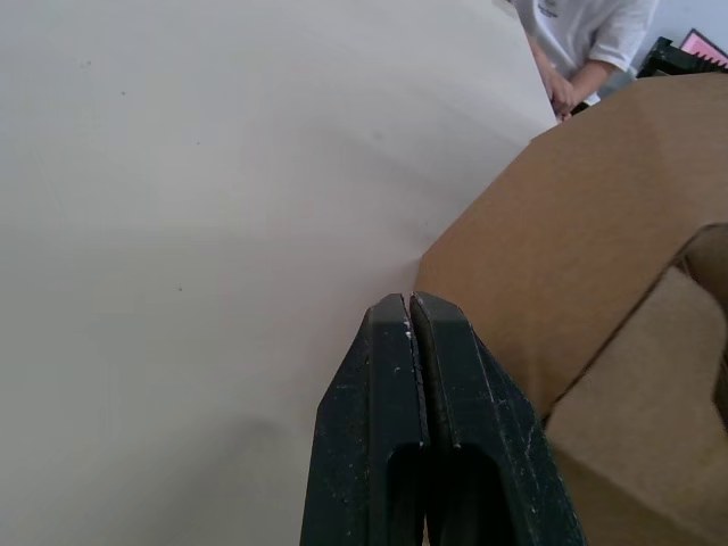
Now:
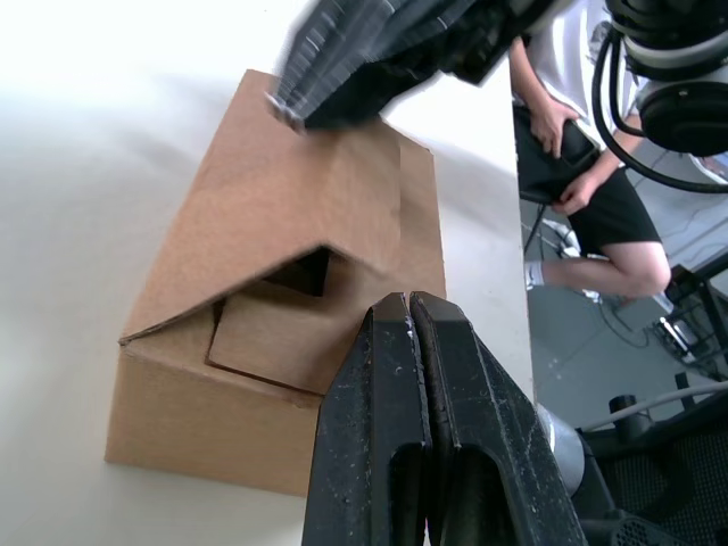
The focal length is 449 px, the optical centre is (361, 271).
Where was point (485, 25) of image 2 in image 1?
out of view
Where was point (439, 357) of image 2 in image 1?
on the gripper
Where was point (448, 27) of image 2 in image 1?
out of view
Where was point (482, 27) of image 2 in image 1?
out of view
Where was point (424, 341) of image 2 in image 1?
on the gripper
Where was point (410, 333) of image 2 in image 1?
on the gripper
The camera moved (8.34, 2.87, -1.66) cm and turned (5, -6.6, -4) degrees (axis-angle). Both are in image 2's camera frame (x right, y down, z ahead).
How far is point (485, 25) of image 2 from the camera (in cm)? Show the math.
Same point in image 1: out of view, so can't triangulate
Depth: about 10.5 cm
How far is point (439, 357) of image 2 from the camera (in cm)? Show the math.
Same point in image 1: it moves with the camera, so can't triangulate
Depth: about 6.7 cm
